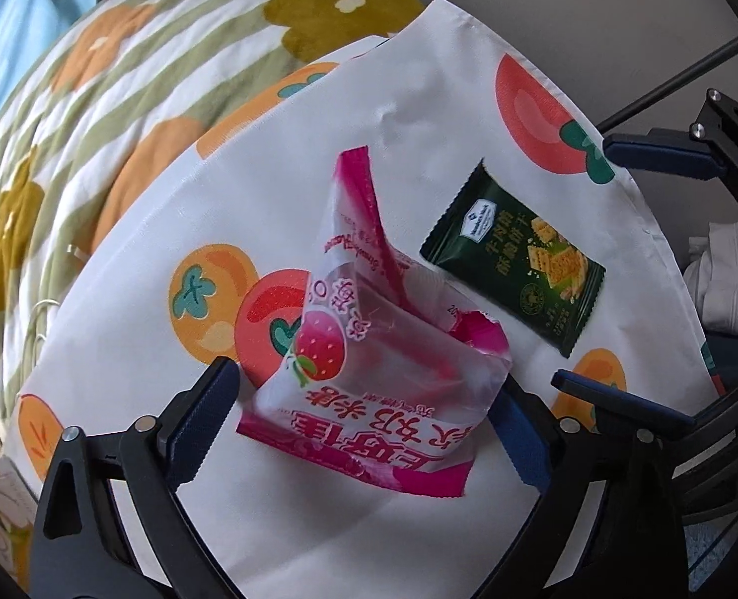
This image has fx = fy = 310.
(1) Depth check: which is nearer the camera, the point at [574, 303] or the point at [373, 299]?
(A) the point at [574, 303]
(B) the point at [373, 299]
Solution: (B) the point at [373, 299]
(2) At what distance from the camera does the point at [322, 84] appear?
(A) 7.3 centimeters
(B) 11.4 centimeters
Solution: (B) 11.4 centimeters
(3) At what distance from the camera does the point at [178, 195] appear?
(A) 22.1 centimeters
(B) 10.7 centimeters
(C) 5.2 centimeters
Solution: (B) 10.7 centimeters
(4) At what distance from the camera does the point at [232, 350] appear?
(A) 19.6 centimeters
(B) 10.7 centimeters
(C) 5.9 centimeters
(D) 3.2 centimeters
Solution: (B) 10.7 centimeters
